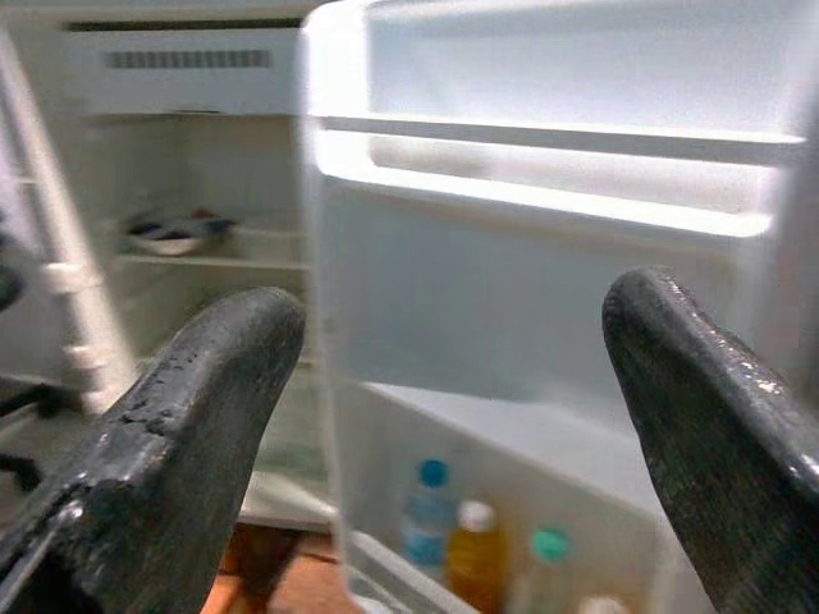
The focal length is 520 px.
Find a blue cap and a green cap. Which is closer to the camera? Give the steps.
Blue cap: pixel (434, 473), depth: about 55.5 cm
Green cap: pixel (547, 546), depth: about 47.8 cm
Depths: 47.8 < 55.5
Closer to the camera: green cap
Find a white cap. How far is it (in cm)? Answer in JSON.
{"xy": [476, 516], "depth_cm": 52.0}
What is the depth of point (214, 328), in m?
0.078
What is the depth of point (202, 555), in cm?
6.8
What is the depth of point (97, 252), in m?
0.759
